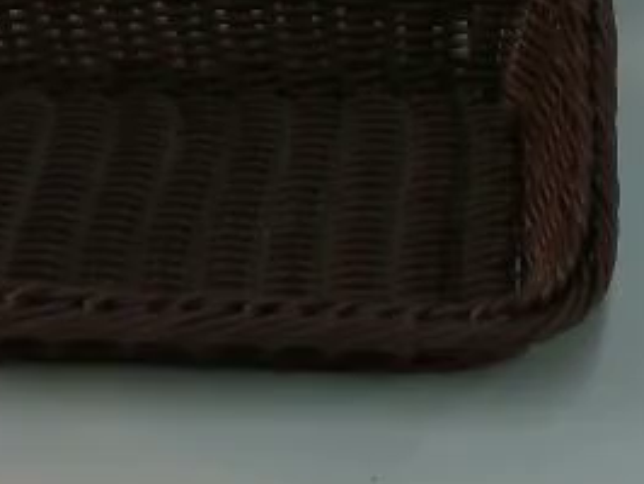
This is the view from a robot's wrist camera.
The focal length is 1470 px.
Estimate the distance from the camera to pixel (90, 163). Tell me briefly.
That's 568 mm.
Find the distance between pixel (119, 42) and the camera. Tell me briefly.
Roughly 591 mm from the viewpoint.
Give the depth of pixel (393, 281) relative to the camera. Tell me briefly.
Pixel (393, 281) sits about 511 mm away.
Roughly how much farther back than pixel (611, 194) is pixel (630, 219)? Tell me briefly.
Just about 76 mm.
Between pixel (538, 175) and pixel (119, 42), how far is it? Tell me briefly.
Just about 178 mm.
Range to pixel (538, 175)? Tell me briefly.
Roughly 519 mm.
